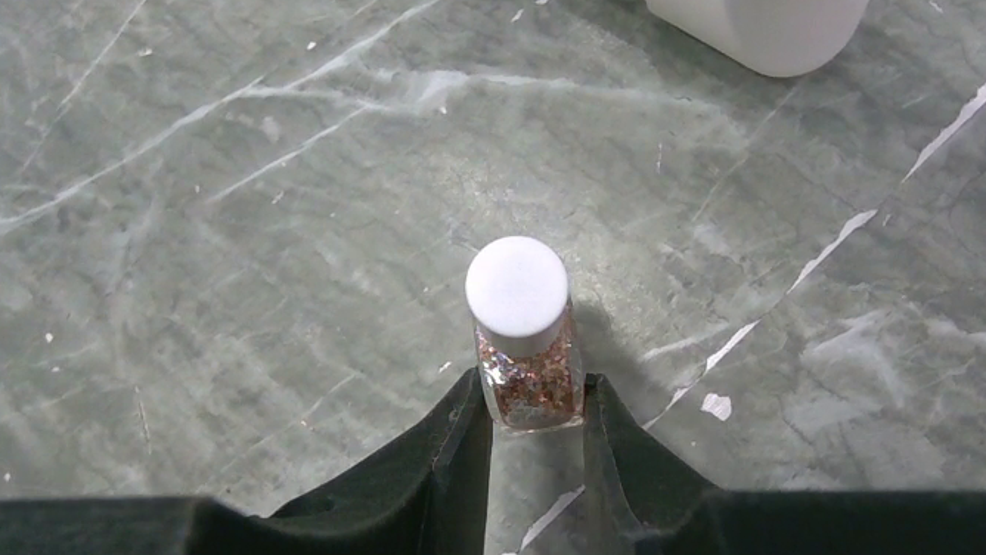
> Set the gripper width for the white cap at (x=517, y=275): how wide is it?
That'd be about 1.5cm.
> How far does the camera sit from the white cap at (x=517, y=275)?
That's 9.6cm.
